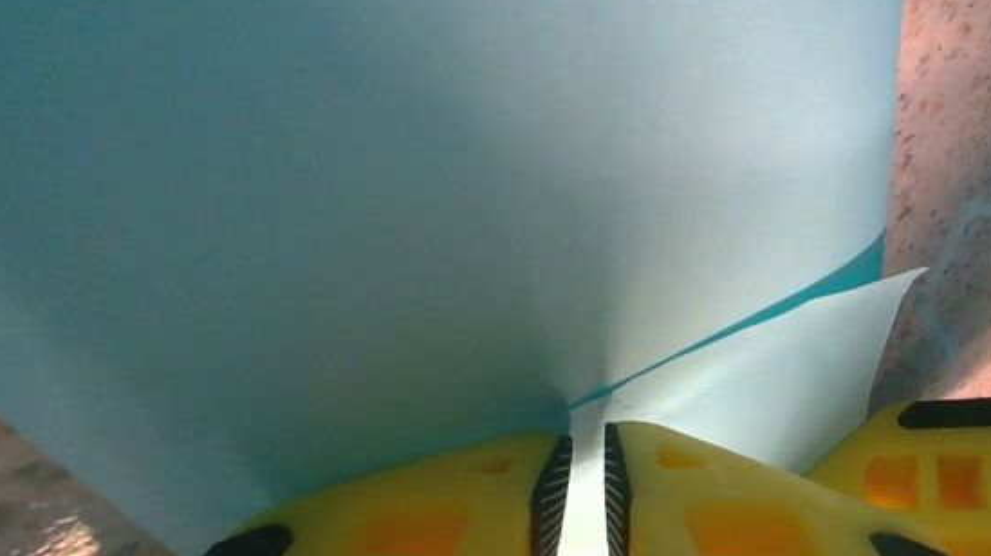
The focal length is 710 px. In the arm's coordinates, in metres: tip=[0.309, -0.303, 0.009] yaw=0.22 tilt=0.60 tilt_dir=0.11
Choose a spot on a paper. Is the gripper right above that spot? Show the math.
Paper: at (443, 87)
Where the gripper would land: (574, 447)
Offset right in the picture: about -0.013 m
Offset up in the picture: about 0.054 m
Picture right, in the arm's axes = (cos(yaw), sin(yaw)) = (cos(0.22), sin(0.22)) = (0.976, 0.218)
Picture up, in the arm's axes = (-sin(yaw), cos(yaw)) = (-0.218, 0.976)
Move = offset right * picture right + offset up * picture up = -0.013 * (0.976, 0.218) + 0.054 * (-0.218, 0.976) = (-0.024, 0.050) m
New position = tip + move = (0.309, -0.303) + (-0.024, 0.050) = (0.285, -0.253) m
Distance to move = sqrt((-0.024)^2 + 0.050^2) = 0.055 m
Lined up (within 0.02 m)? 0.055 >= 0.02, so no
